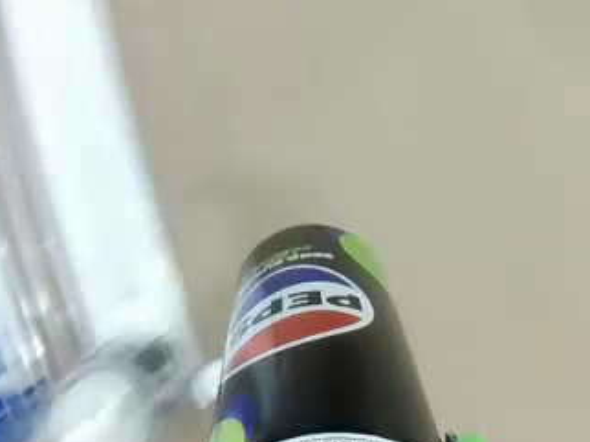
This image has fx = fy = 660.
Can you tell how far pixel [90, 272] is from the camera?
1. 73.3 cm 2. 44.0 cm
2
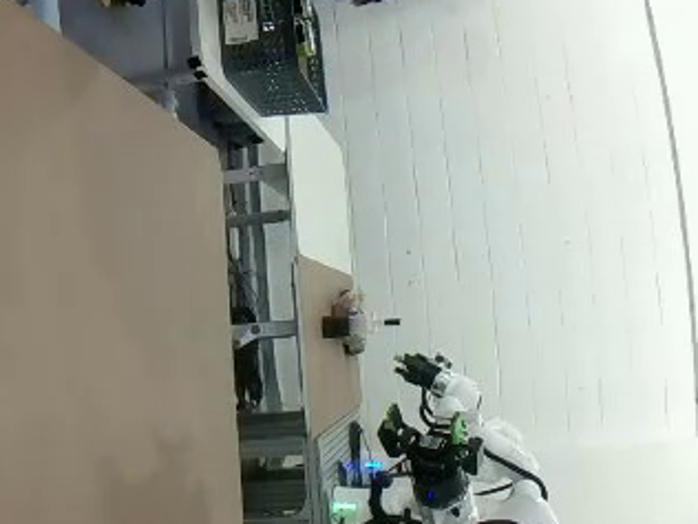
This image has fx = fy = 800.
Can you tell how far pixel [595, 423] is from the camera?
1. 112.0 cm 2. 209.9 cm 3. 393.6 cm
3
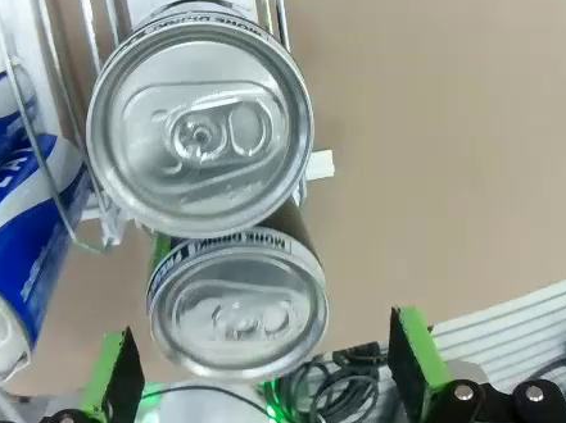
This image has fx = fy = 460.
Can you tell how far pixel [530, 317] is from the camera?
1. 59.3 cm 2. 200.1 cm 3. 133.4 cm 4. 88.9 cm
1
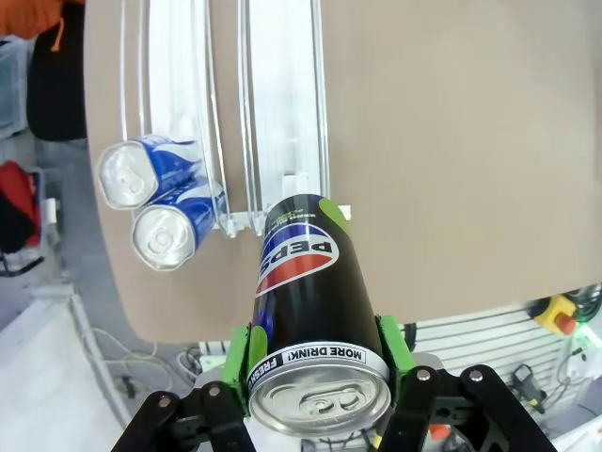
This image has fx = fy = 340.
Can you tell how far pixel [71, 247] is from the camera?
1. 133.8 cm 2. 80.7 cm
1
